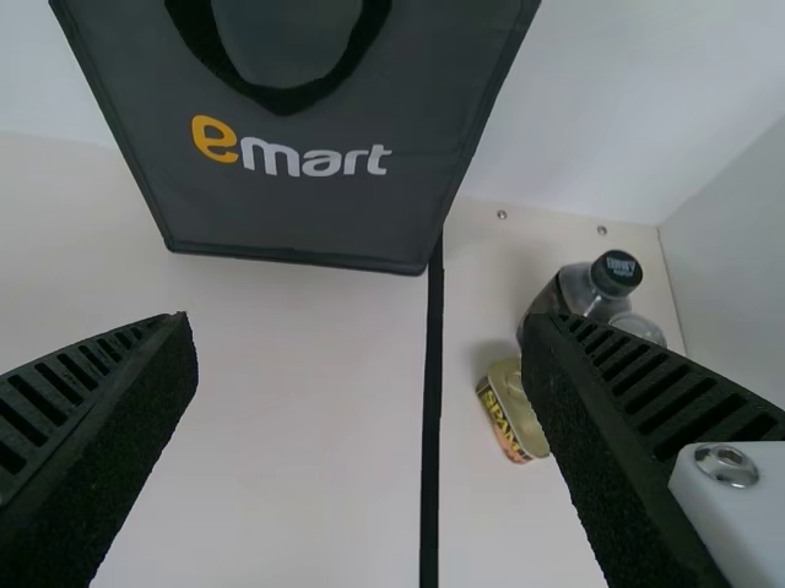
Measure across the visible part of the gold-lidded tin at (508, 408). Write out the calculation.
Physical span ~ 9.9 cm
Opposite edges: (493, 362), (527, 462)
Span in pixels = sqrt((527 - 493)**2 + (462 - 362)**2) = 106 px
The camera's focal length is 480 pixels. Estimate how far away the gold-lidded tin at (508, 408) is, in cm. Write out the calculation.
Distance = focal length * physical span / span in pixels = 480 * 9.9 / 106 = 44.8 cm
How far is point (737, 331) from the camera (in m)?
0.514
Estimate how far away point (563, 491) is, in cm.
47.9
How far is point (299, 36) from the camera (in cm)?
27.3
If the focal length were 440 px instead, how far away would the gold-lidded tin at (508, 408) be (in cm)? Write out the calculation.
Distance = focal length * physical span / span in pixels = 440 * 9.9 / 106 = 41.1 cm
